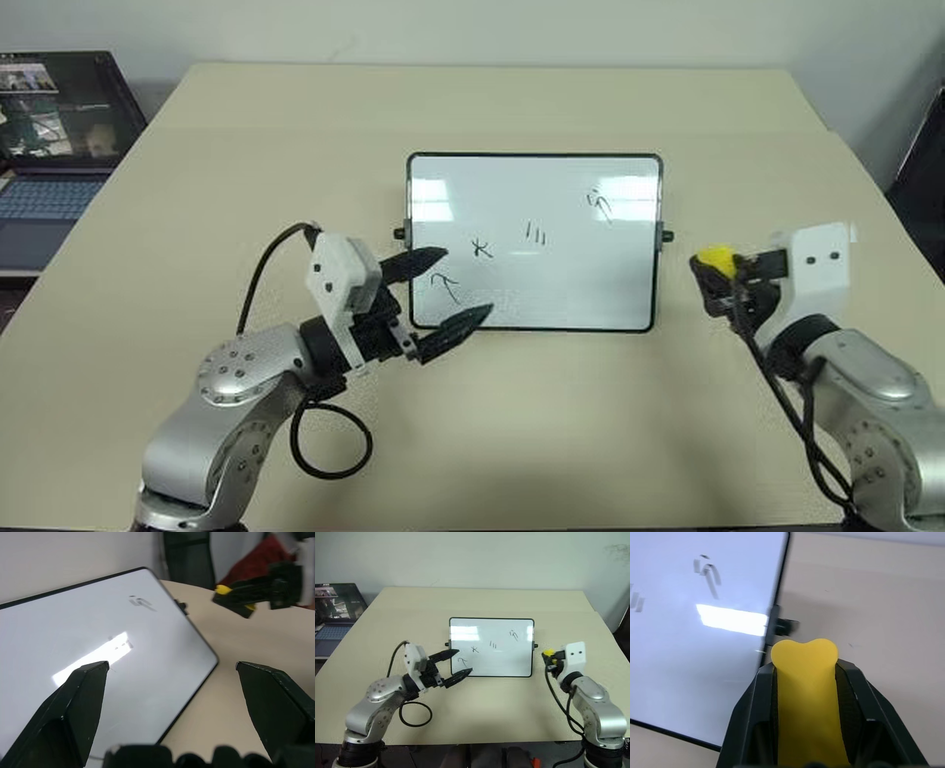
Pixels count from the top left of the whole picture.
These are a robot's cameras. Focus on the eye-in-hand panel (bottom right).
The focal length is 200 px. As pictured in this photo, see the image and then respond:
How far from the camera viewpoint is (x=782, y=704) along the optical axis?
0.283 feet

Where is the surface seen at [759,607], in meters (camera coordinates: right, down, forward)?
(-0.021, -0.036, 0.165)

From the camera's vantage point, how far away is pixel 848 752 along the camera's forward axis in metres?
0.072

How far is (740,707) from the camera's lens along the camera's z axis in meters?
0.067

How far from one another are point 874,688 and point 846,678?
0.035 feet

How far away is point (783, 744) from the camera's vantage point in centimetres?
7.9

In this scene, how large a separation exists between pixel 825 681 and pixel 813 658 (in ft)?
0.038

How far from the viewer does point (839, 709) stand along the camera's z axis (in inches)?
3.38

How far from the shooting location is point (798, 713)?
0.084 metres

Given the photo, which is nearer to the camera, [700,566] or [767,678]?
[767,678]

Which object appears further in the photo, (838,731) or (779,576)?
(779,576)

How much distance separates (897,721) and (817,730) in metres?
0.032

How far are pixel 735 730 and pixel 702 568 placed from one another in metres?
0.164

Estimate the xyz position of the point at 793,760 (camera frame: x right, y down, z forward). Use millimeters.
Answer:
(4, 44, 77)

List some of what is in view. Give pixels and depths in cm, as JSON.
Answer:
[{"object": "eraser", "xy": [806, 699], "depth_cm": 8.6}]

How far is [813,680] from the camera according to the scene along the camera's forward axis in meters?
0.089

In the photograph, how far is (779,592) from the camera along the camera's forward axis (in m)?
0.164

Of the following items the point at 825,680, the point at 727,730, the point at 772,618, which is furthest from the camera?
the point at 772,618
